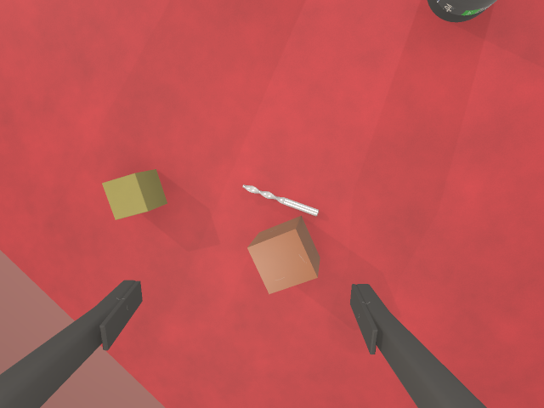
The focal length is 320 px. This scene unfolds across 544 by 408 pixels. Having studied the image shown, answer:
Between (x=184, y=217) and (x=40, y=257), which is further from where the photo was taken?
(x=40, y=257)

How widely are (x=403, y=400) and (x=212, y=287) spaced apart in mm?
220

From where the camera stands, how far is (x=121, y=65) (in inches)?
11.90

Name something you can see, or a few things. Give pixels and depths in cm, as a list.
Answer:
- cube (285, 255): 26.3 cm

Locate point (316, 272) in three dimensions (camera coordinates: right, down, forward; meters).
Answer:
(0.037, 0.056, 0.265)

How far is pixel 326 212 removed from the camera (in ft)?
0.965

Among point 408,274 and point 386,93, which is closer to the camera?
point 386,93

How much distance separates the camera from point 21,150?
13.48 inches

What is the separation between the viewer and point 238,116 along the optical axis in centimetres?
29.1

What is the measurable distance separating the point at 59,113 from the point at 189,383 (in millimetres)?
319

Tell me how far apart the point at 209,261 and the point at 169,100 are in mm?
160

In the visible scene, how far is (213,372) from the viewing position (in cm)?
35.4

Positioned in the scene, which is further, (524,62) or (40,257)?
(40,257)

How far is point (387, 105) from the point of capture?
0.266m

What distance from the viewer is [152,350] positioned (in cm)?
36.4

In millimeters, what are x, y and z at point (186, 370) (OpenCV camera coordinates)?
(-95, 185, 361)

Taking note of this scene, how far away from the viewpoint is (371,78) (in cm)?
26.4

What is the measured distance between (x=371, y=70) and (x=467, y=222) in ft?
0.492
